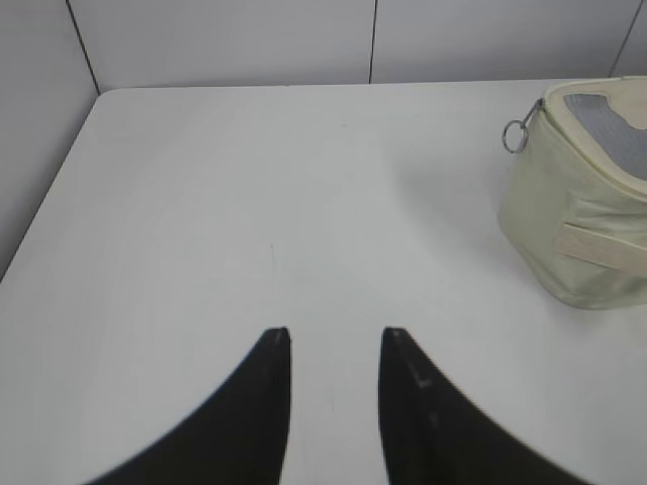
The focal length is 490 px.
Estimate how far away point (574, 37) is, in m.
0.716
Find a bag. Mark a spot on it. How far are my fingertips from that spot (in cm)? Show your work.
Where the fingertips would meet: at (335, 362), depth ≈ 12.0 cm
Bag: at (580, 203), depth ≈ 37.4 cm
Ahead = object depth - fingertip depth = 37.4 - 12.0 = 25.4 cm
Right of the fingertips ≈ 18.8 cm
Down from the fingertips ≈ -5.1 cm
Straight-line distance = √(ahead² + right² + down²) = √(25.4² + 18.8² + (-5.1)²) = 32.0 cm
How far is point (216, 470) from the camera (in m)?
0.064
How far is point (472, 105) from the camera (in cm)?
67.9
